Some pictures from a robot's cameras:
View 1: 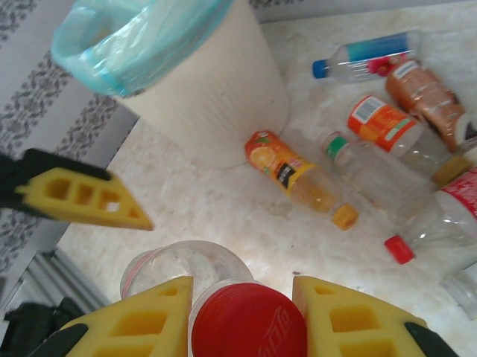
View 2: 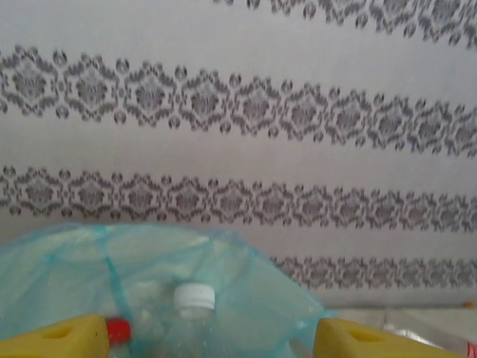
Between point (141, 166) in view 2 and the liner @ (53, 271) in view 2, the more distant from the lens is point (141, 166) in view 2.
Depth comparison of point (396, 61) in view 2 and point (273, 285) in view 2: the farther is point (396, 61) in view 2.
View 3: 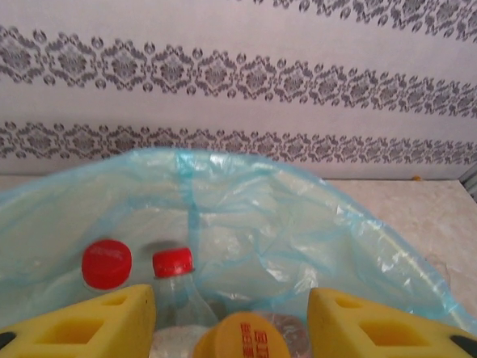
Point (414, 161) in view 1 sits 13.8 inches from the camera.
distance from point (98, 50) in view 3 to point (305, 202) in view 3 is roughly 12.6 inches
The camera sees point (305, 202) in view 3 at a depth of 7.8 inches.
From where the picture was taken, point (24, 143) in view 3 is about 17.7 inches away.
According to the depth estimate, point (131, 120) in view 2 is 16.0 inches from the camera.
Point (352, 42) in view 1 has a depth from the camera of 21.3 inches.
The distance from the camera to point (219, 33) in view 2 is 14.9 inches.
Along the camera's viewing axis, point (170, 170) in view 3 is 7.5 inches out.
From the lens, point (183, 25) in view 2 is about 14.5 inches away.
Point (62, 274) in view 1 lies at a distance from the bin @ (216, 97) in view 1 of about 21.6 inches.
